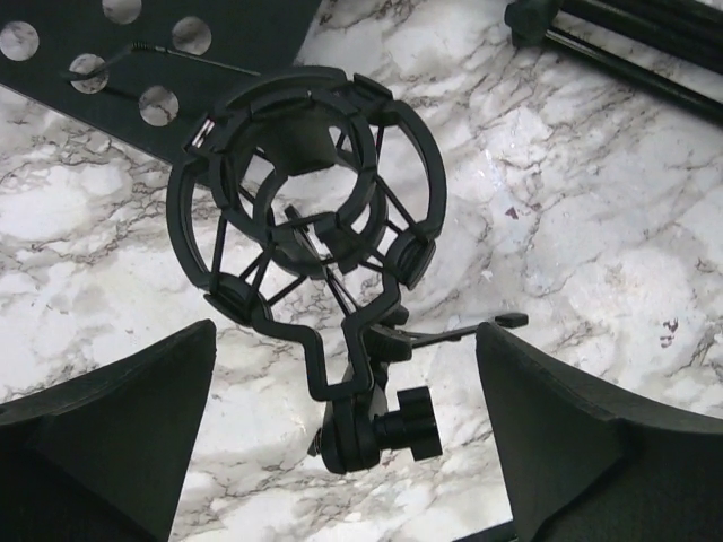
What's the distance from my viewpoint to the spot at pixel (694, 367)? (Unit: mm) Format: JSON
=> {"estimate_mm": 307}
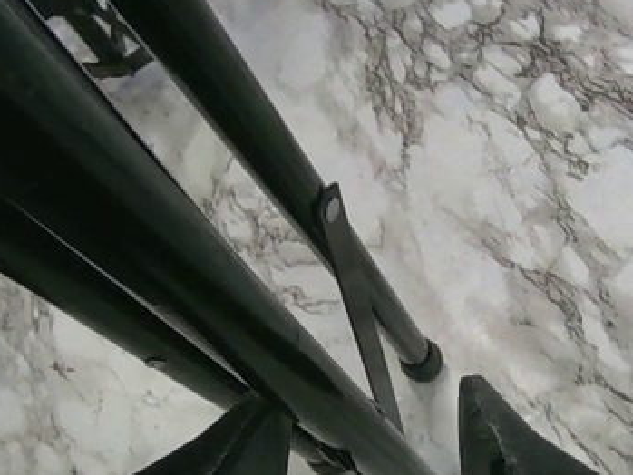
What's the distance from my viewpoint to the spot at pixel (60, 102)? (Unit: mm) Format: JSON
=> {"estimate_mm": 84}
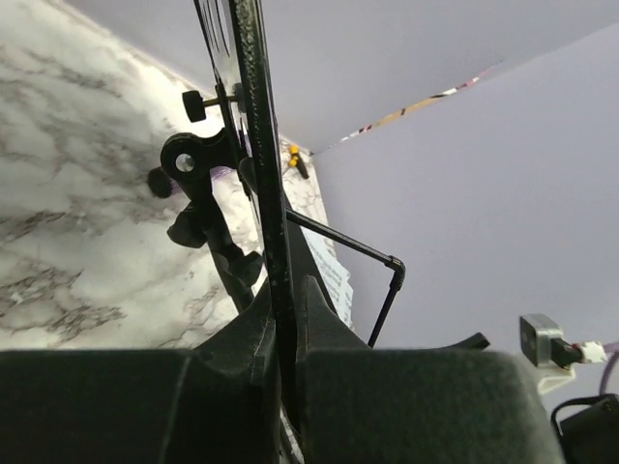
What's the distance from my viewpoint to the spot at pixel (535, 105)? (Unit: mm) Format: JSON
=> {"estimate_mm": 734}
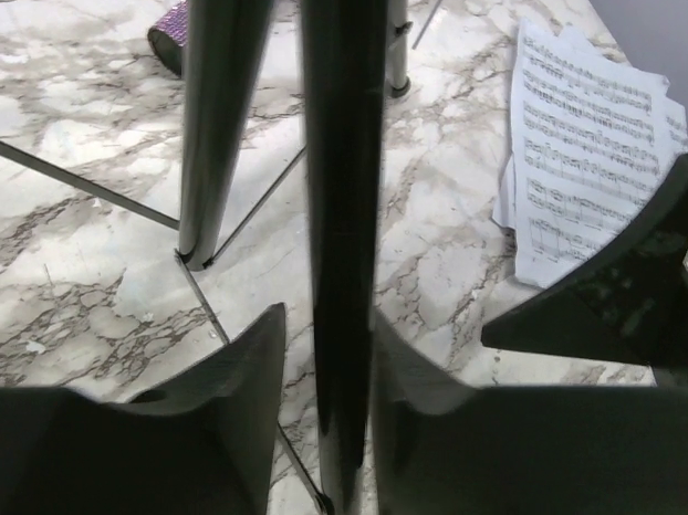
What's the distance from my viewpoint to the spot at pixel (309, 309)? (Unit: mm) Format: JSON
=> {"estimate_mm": 279}
